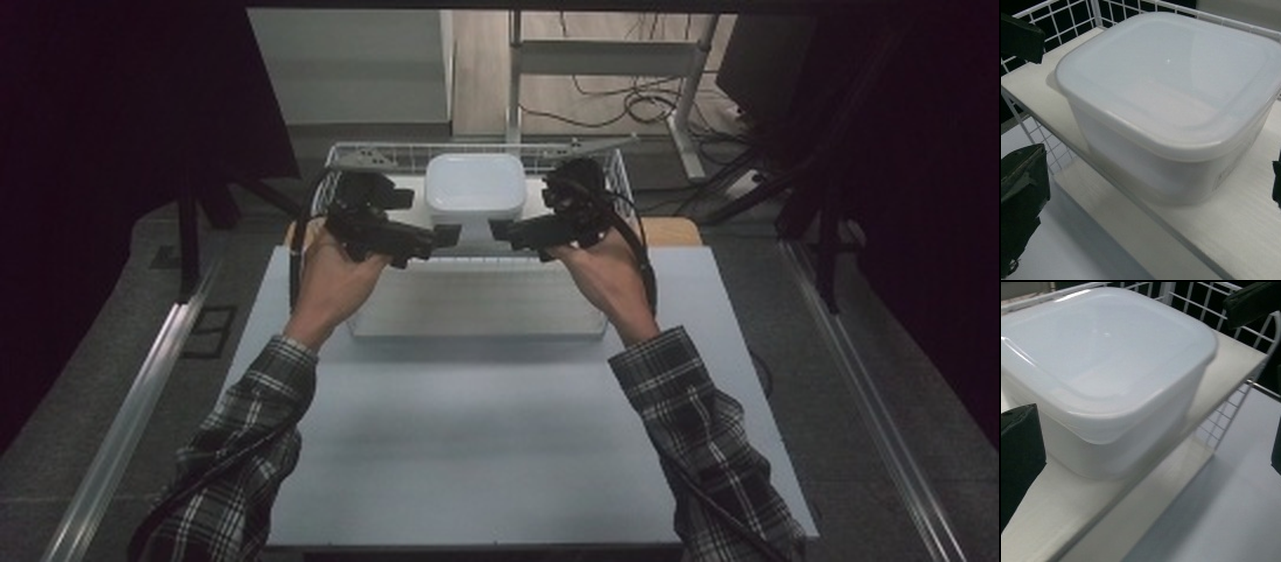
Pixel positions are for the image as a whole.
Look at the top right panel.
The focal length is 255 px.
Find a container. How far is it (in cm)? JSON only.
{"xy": [1173, 88], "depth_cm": 14.2}
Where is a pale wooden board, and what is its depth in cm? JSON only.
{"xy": [1244, 228], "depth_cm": 14.8}
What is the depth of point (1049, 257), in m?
0.345
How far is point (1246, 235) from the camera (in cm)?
14.5
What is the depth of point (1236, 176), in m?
0.171
